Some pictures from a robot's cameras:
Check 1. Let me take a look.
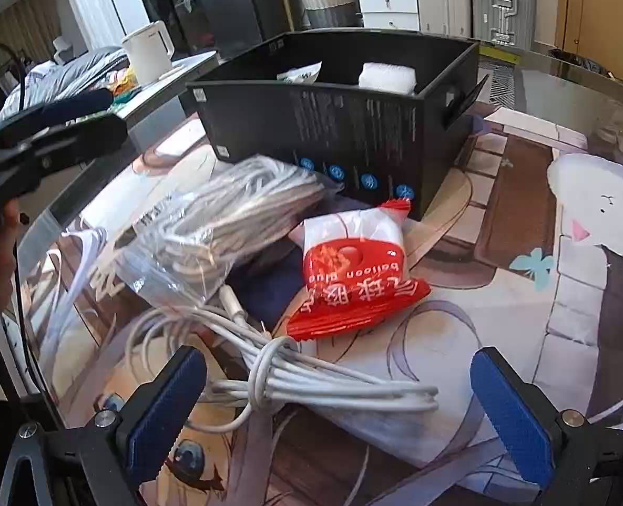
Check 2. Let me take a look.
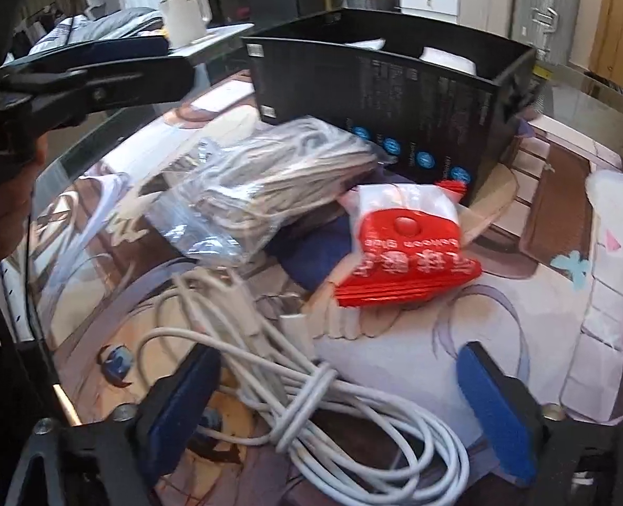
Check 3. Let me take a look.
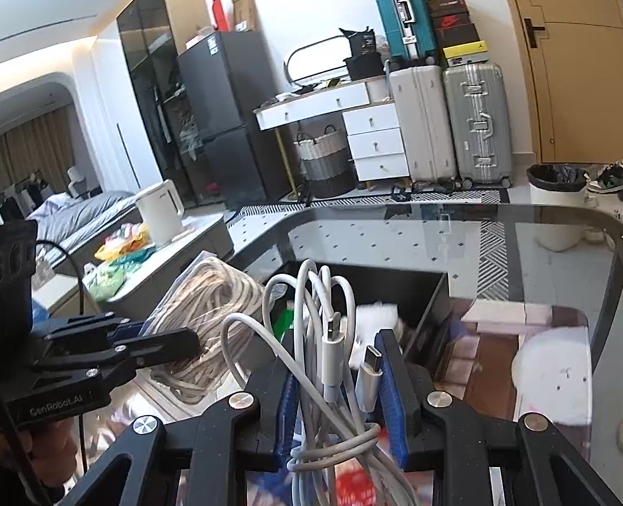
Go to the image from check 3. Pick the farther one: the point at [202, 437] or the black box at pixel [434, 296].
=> The black box at pixel [434, 296].
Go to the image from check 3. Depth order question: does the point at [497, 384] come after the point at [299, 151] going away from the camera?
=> No.
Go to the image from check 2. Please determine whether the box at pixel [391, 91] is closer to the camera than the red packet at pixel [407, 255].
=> No.
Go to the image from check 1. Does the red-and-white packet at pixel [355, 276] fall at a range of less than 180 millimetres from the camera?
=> Yes.
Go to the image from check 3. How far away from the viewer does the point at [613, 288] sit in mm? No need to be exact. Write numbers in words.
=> Three hundred one millimetres.
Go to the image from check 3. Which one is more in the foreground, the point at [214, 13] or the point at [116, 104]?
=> The point at [214, 13].
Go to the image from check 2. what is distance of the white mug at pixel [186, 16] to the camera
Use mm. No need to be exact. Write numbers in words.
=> Eight hundred forty-five millimetres.
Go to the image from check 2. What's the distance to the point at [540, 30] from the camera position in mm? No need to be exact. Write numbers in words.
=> One thousand thirty millimetres.
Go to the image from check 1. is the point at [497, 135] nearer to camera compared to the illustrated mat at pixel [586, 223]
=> No.
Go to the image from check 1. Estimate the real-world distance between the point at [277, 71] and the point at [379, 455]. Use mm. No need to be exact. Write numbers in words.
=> Two hundred ninety-four millimetres.
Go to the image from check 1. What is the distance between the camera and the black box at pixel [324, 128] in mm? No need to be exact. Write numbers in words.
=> One hundred sixty-two millimetres.
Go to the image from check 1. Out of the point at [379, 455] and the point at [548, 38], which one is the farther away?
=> The point at [548, 38].
